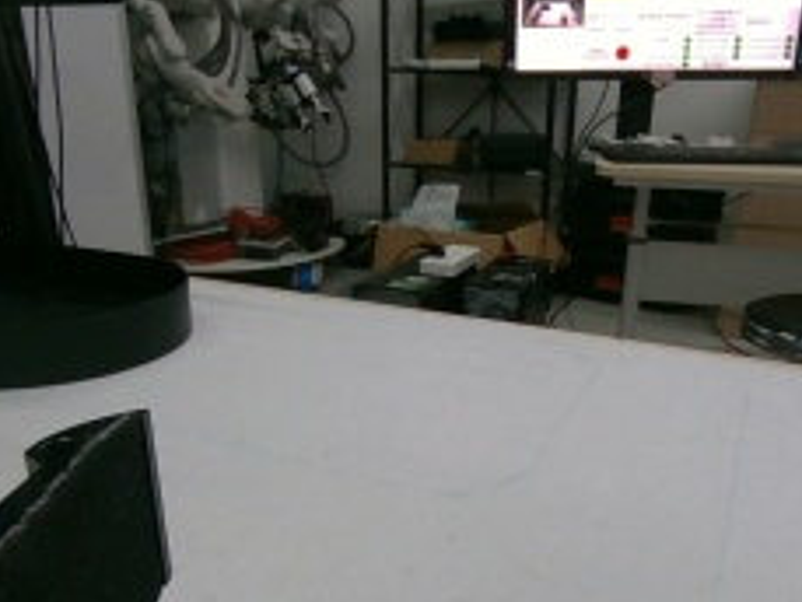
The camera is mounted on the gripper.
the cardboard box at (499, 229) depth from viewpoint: 277 centimetres
